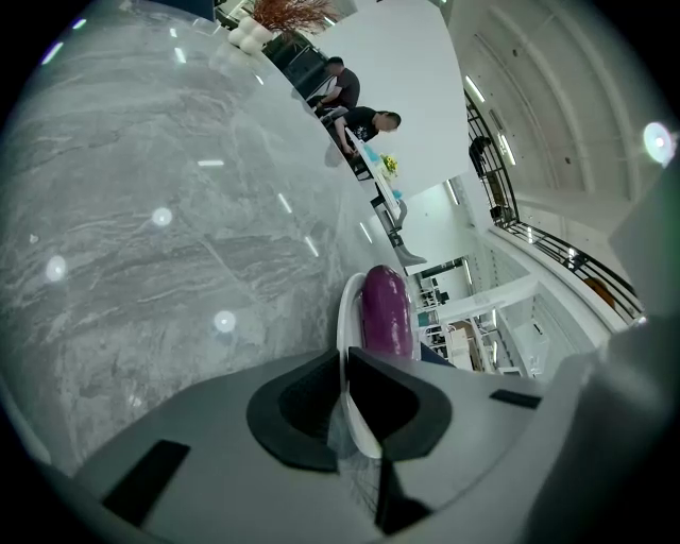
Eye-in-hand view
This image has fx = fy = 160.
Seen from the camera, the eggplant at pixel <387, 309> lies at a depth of 15.1 centimeters.
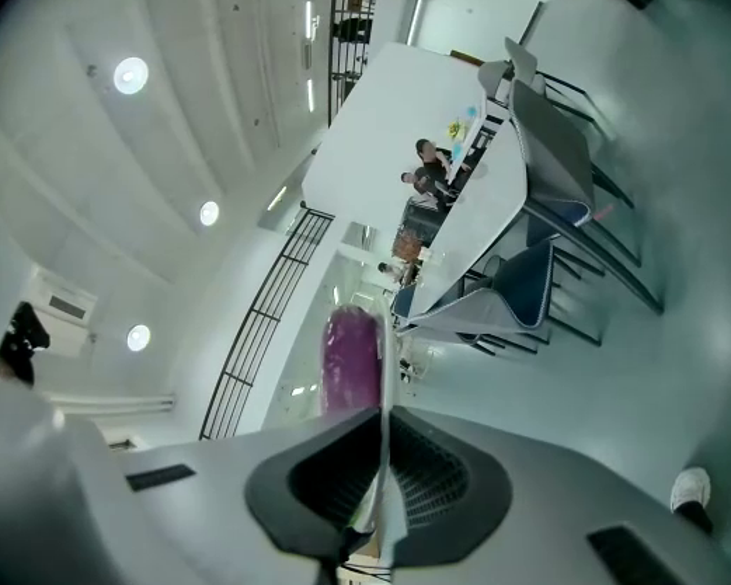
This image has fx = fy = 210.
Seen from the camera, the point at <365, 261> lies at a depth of 551.1 centimeters.
